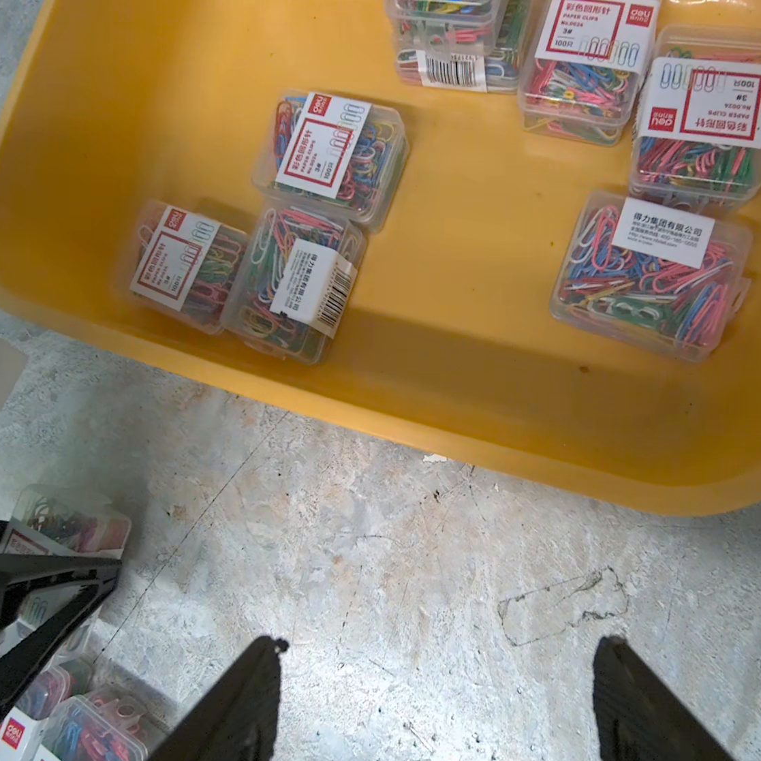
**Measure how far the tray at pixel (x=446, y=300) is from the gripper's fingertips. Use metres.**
0.169 metres

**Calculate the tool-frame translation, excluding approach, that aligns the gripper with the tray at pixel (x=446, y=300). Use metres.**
0.007 metres to the right, 0.028 metres up

